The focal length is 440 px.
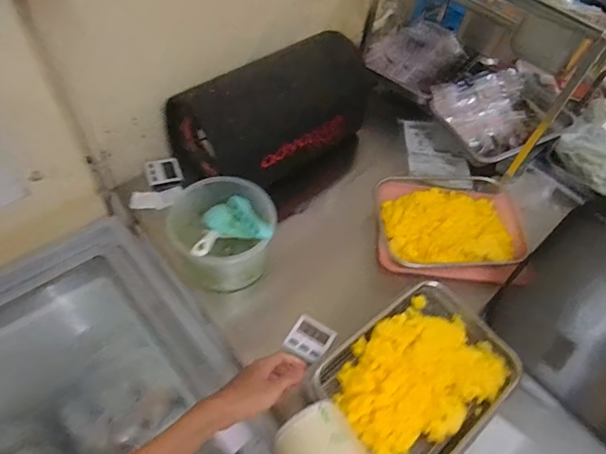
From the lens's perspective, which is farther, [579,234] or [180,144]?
[579,234]

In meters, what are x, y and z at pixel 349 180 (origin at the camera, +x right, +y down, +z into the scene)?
(0.173, -0.173, 1.645)

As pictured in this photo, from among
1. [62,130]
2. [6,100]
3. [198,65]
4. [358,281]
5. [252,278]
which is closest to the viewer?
[6,100]

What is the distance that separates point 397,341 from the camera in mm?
721

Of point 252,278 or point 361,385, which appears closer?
point 361,385

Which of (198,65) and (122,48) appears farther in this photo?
(198,65)

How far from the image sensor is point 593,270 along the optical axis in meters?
1.144

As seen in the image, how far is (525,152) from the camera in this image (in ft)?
2.803

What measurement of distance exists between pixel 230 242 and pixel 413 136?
52.8 cm

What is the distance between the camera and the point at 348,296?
1.712 metres

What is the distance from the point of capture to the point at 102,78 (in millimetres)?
787

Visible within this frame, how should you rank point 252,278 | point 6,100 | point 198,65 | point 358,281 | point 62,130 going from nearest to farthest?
point 6,100
point 62,130
point 252,278
point 198,65
point 358,281

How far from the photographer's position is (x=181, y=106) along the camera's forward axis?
79.5 cm

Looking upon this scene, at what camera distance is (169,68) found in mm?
864

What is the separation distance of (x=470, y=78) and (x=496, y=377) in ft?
2.253

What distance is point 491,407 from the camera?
0.684 metres

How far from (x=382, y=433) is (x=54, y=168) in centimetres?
65.8

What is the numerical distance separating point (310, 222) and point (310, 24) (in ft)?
2.634

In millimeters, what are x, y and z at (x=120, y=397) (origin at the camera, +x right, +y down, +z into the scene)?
(-359, 337, 887)

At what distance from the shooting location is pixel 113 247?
0.828m

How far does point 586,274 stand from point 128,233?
1.126m

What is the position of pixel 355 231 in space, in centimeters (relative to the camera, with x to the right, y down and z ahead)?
(20.2, 1.6, 168.4)

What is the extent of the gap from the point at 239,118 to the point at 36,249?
1.419 feet
